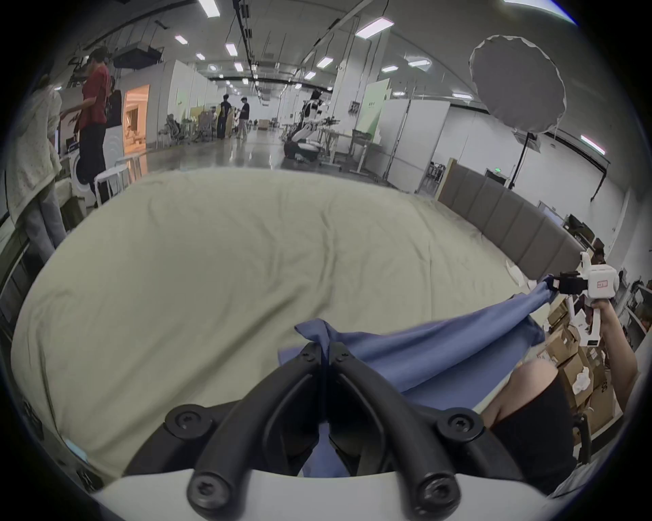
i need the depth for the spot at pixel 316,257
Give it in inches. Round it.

roughly 15 inches

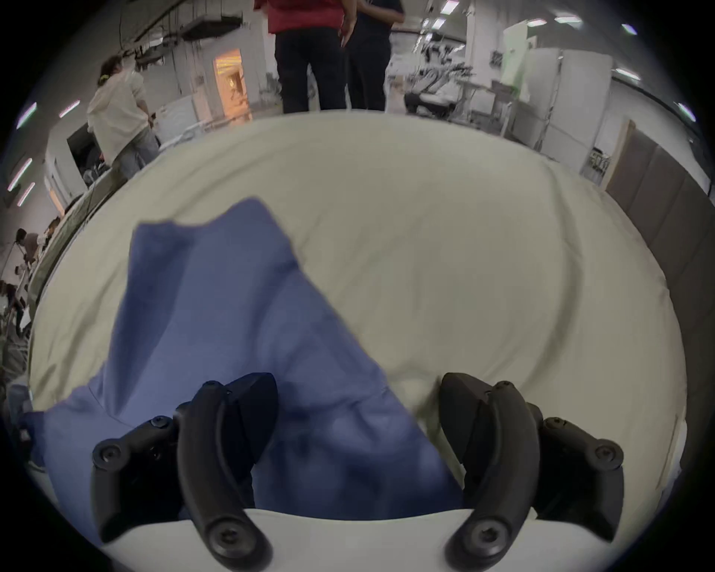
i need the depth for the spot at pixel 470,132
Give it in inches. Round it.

roughly 15 inches

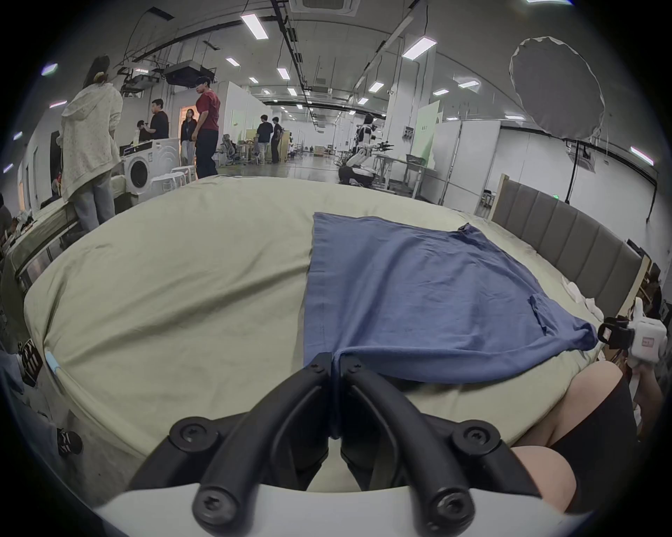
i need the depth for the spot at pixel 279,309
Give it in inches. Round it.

roughly 8 inches

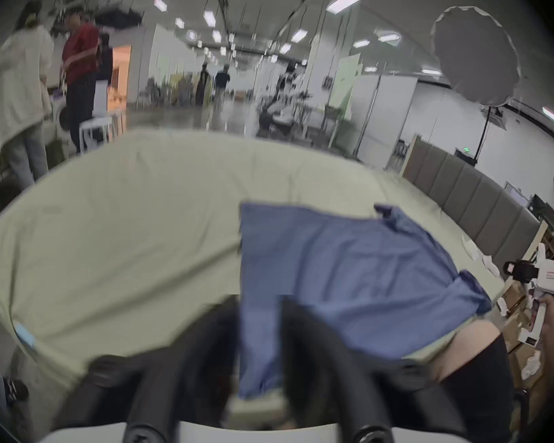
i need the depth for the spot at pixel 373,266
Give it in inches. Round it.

roughly 13 inches

